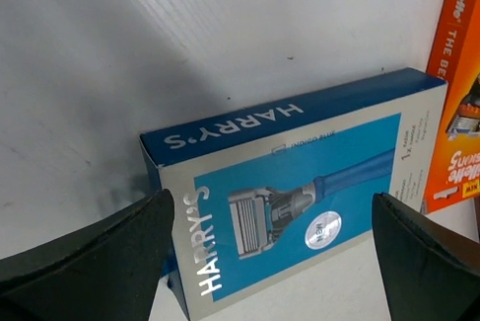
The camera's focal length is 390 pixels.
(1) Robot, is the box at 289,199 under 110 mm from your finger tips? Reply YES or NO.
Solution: YES
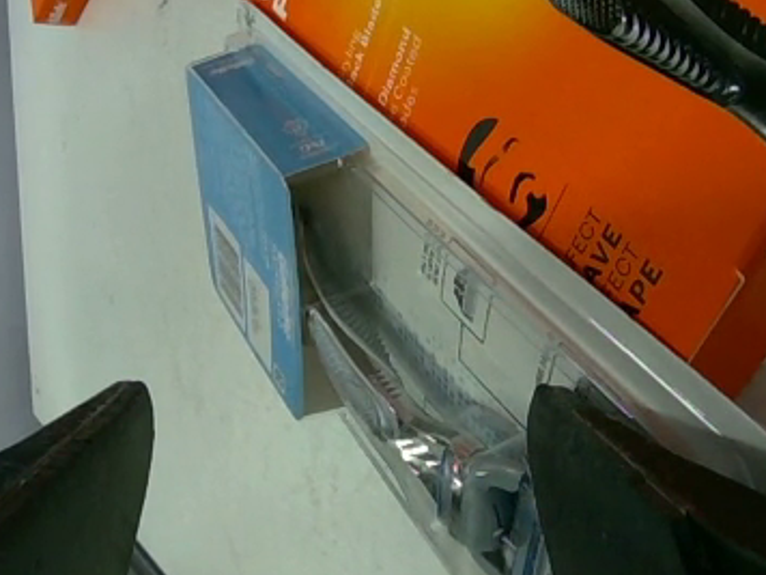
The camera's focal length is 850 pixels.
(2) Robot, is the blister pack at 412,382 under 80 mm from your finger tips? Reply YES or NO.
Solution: YES
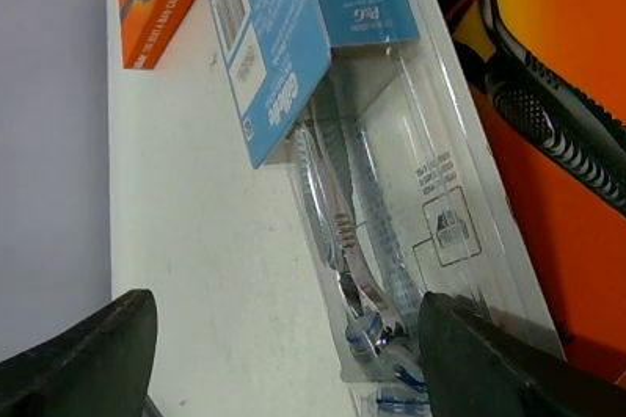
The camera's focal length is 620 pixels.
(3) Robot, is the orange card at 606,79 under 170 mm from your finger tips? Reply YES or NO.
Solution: YES
